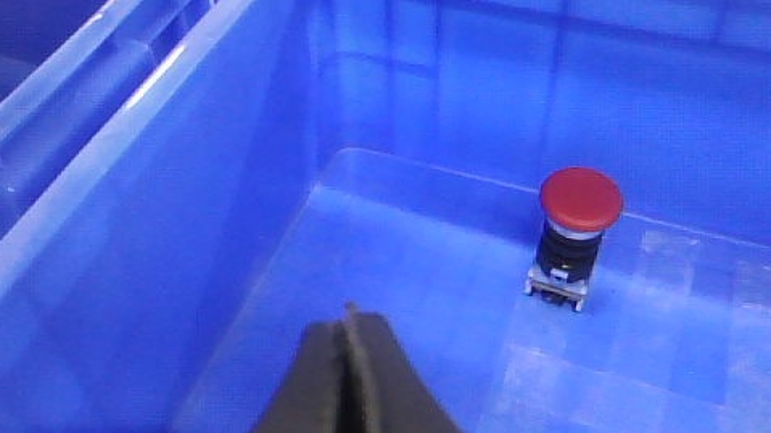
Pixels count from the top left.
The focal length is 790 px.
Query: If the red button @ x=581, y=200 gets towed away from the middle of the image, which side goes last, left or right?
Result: left
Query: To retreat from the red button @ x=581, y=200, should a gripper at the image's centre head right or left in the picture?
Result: left
